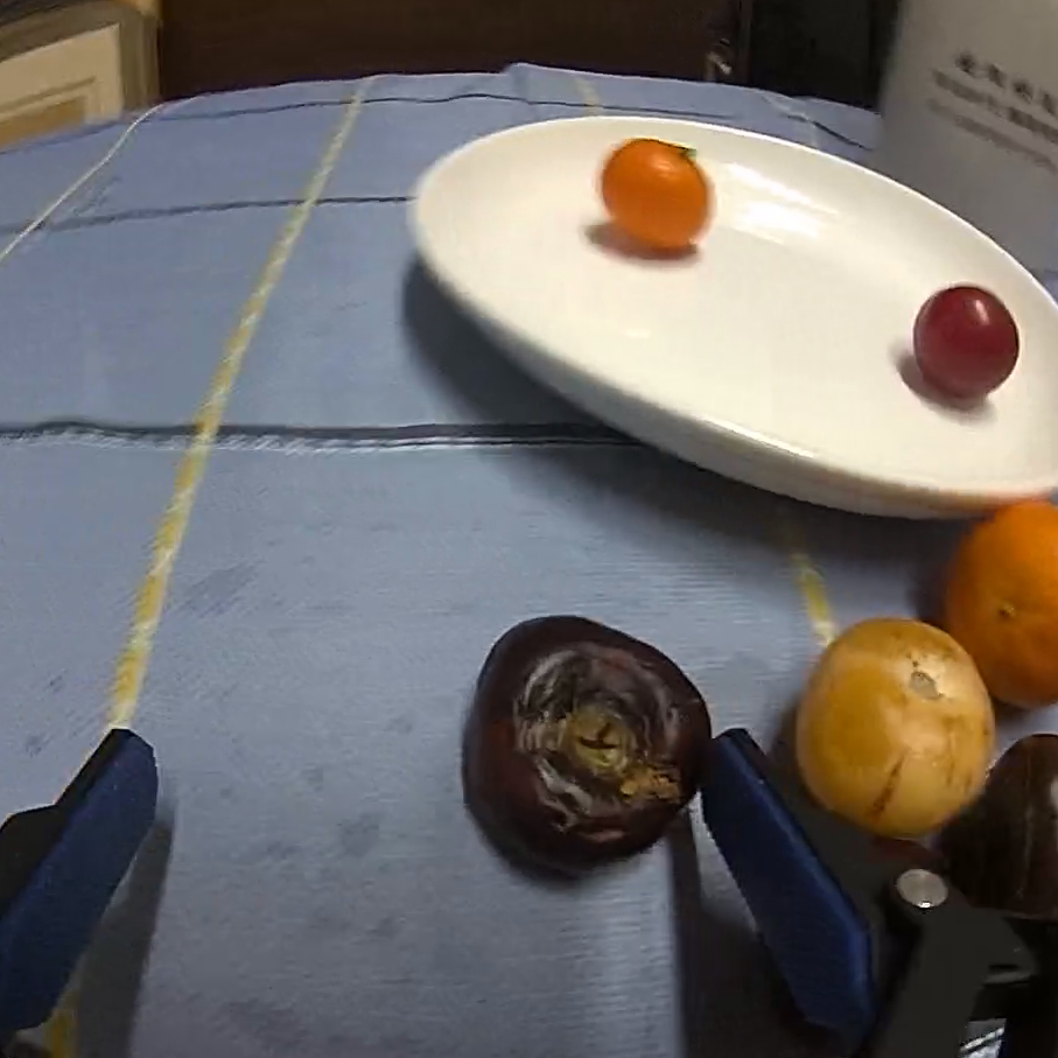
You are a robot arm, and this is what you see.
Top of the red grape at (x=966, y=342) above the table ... 44 millimeters.
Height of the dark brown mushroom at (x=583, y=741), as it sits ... 25 millimeters.
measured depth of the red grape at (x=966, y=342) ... 172 millimeters.
